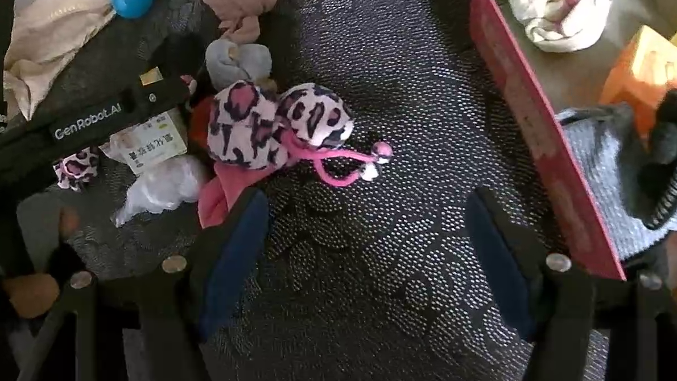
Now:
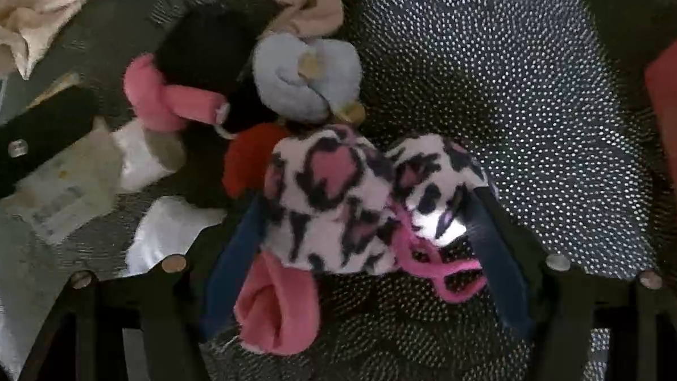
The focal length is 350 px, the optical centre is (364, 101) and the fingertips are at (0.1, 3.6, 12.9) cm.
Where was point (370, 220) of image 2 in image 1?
[266, 126]
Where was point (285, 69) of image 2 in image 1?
[221, 55]
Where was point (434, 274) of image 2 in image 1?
[313, 157]
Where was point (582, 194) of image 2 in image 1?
[423, 111]
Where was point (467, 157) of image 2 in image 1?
[328, 92]
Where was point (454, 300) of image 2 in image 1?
[337, 185]
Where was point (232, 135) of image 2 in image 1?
[194, 108]
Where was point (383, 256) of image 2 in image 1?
[279, 150]
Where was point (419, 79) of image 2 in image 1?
[308, 61]
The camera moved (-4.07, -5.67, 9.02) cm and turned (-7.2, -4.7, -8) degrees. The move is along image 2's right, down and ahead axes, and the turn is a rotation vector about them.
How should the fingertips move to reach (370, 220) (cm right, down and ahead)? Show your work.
In image 1: (266, 126)
Lens distortion: small
With the camera's turn undone = (266, 126) rotated by (7.2, 4.7, 8) degrees = (297, 70)
Disparity in y = 70 - 220 = -150 px
Pixels from centre = 70 - 101 = -31 px
Depth = (focal length * move down - pixels from centre * move ahead) / disparity = (350 * (-5.67) - (-31) * 9.02) / (-150) = (-1984.5 - (-279.62)) / (-150) = -1704.88 / (-150) = 11.4 cm
Right of the camera: about 0.2 cm
Down from the camera: about 4.0 cm
From the fingertips = (right, down, depth) - fingertips = (0.2, 4.0, 11.4) - (0.1, 3.6, 12.9) = (0.1, 0.4, -1.5) cm
Between the fingers? yes
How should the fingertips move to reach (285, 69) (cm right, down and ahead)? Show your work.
In image 1: (221, 55)
Lens distortion: too large to triangulate
Estimated depth: about 12.7 cm
Right of the camera = (x - centre x) * depth / focal length = (285 - 364) * 12.7 / 350 = -2.9 cm
Down from the camera = (y - centre y) * depth / focal length = (69 - 101) * 12.7 / 350 = -1.2 cm
From the fingertips = (right, down, depth) - fingertips = (-2.9, -1.2, 12.7) - (0.1, 3.6, 12.9) = (-3.0, -4.8, -0.2) cm
Between the fingers? no
